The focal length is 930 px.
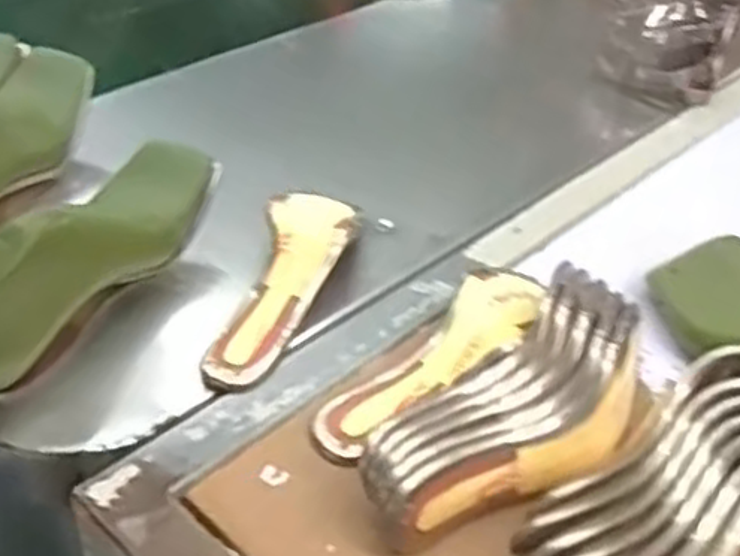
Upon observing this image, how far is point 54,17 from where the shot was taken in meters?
1.17

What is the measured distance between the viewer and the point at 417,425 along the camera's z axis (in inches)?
21.48

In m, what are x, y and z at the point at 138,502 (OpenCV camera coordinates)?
(-0.132, 0.127, 0.550)

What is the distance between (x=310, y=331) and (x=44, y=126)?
283mm

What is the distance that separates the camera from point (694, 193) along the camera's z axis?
0.85 metres

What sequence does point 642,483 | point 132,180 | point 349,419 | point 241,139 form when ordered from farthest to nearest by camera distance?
point 241,139
point 132,180
point 349,419
point 642,483

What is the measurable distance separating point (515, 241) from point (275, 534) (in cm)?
32.9

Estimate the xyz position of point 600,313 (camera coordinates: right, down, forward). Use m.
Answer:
(0.145, 0.022, 0.590)

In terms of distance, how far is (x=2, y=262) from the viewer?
0.56 meters

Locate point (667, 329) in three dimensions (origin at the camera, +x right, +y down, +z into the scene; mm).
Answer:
(219, 37, 688)

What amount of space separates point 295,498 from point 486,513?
0.11 metres

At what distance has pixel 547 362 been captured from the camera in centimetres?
57.6

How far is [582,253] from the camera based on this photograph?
30.05 inches

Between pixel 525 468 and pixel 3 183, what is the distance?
1.498 feet

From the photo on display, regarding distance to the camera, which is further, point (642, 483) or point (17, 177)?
point (17, 177)

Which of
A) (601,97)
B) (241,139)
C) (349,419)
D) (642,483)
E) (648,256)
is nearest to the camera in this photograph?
(642,483)

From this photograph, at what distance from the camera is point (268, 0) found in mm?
1419

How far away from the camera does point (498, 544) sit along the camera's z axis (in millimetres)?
538

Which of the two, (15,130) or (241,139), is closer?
(15,130)

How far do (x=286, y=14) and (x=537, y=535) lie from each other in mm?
1108

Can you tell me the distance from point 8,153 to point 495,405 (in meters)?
0.42

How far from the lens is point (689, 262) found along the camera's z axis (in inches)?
28.07

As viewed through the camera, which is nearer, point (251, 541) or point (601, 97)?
point (251, 541)
